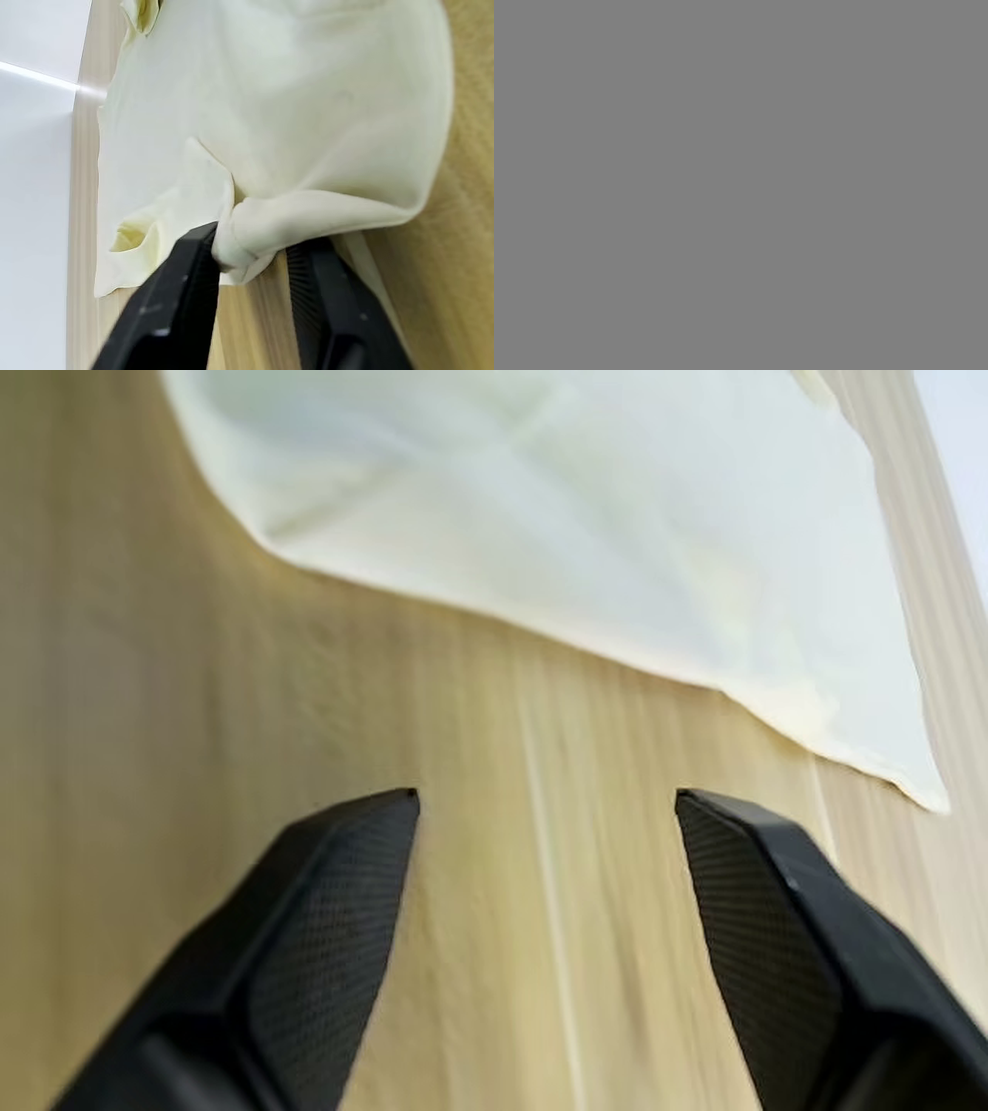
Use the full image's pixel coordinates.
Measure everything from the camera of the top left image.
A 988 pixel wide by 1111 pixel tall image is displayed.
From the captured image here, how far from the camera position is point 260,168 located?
111 mm

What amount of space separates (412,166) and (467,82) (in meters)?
0.03

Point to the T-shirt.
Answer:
(309, 115)

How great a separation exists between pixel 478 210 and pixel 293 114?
0.230 feet

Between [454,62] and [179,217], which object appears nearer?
[454,62]

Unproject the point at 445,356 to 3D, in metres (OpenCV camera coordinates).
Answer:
(0.059, 0.048, 0.070)

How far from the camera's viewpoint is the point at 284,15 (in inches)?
3.95

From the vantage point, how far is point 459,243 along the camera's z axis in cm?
7.1

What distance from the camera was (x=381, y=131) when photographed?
7.8 cm

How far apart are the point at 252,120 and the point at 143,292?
8.9cm

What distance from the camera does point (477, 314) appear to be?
2.60 inches

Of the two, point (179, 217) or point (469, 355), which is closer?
point (469, 355)

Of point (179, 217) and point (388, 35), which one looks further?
point (179, 217)

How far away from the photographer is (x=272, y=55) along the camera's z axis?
0.11 m

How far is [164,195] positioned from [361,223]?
0.15 meters

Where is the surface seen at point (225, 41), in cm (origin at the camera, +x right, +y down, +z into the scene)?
(-1.5, -9.0, 13.3)

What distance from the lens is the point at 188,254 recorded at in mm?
68

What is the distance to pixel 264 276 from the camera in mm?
115
